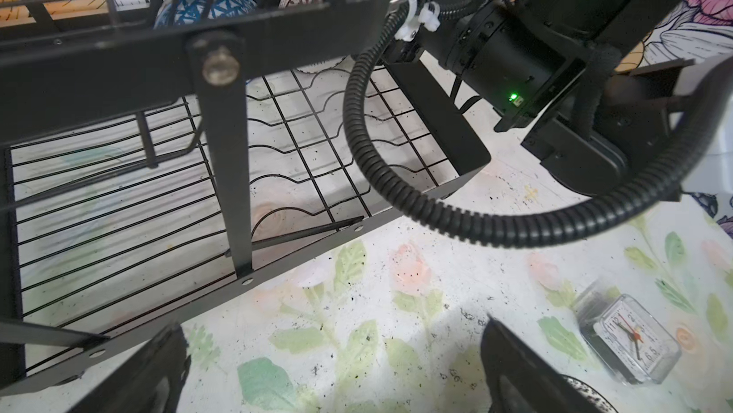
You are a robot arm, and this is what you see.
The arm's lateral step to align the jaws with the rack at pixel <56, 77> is 0.05 m to the left.
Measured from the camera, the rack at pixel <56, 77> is 0.06 m away.
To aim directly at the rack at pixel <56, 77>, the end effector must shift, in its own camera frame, up.
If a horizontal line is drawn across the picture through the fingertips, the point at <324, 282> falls above it.
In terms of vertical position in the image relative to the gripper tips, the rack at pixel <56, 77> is further up.
